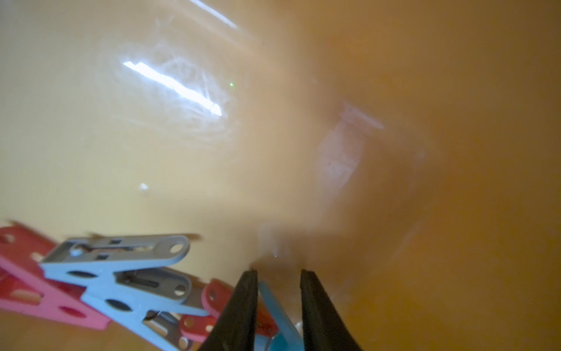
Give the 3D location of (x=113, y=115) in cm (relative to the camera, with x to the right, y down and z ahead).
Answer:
(-6.2, -2.0, 7.3)

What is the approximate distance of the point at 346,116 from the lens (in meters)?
0.08

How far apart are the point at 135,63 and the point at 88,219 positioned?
6.8 centimetres

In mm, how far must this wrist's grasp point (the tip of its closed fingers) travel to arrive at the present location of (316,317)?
29

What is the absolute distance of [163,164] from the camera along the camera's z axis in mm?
82

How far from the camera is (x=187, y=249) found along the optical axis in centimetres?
8.9

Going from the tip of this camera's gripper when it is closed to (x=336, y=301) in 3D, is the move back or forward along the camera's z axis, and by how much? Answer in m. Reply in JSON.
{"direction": "forward", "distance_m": 0.017}

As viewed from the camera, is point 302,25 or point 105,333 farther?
point 105,333

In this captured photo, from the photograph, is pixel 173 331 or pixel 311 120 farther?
pixel 173 331

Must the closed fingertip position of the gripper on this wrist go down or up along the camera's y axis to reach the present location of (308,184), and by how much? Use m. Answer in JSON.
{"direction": "up", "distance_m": 0.045}

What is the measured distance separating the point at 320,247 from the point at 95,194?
105 mm

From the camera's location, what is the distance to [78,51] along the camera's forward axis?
0.214ft

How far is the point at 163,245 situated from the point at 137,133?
0.05 meters

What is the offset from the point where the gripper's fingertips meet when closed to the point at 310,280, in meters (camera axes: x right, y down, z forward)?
(0.014, -0.006, -0.009)

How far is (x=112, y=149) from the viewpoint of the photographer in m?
0.08

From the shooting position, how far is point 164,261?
0.08 meters

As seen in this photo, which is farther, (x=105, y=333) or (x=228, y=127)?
(x=105, y=333)

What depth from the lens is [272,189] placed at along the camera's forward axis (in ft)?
0.29

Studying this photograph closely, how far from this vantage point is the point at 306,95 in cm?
7.7

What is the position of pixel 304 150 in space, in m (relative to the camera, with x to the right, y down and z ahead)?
(0.011, -0.009, 0.086)

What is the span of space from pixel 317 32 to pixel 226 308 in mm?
97

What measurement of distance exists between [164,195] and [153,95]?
3.9 centimetres

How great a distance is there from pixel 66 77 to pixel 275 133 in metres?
0.07

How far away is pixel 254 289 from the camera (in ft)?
0.29

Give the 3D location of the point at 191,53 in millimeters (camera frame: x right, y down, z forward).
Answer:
(-30, -39, 68)
